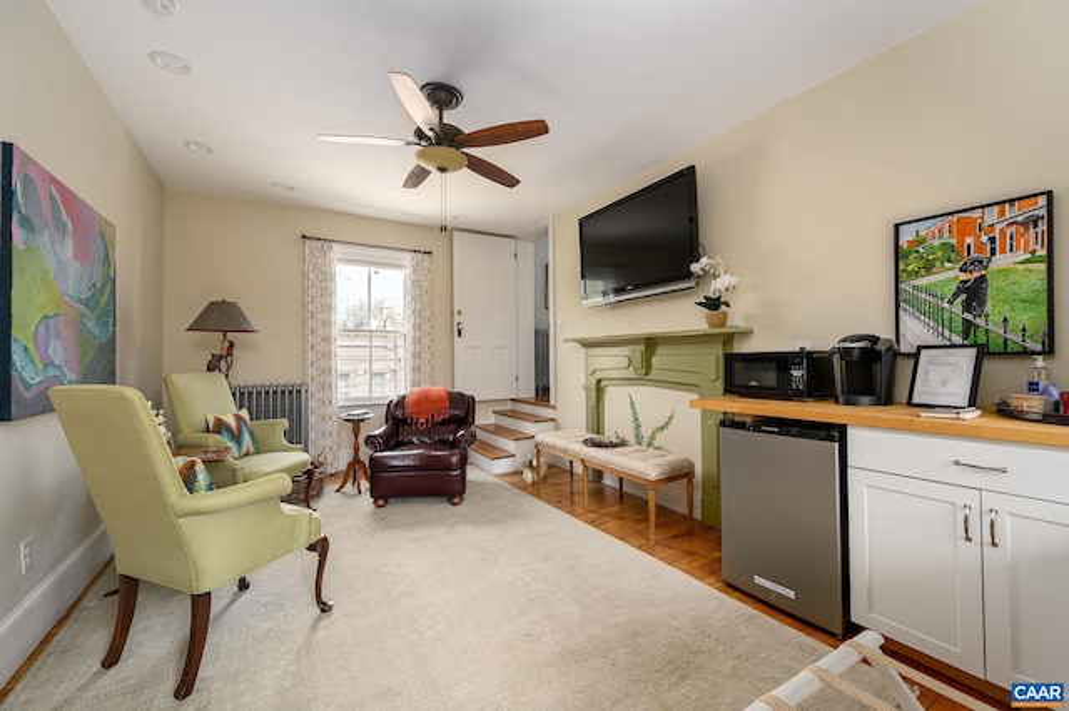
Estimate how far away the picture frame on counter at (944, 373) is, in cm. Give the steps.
Endpoints: (911, 376), (980, 375)
True span ~ 29.4 cm
Span in the image = sqrt((980 - 911)**2 + (376 - 375)**2) = 69 px
Focal length ~ 440 px
Distance from the camera = focal length * true span / span in the image = 440 * 29.4 / 69 = 187.5 cm
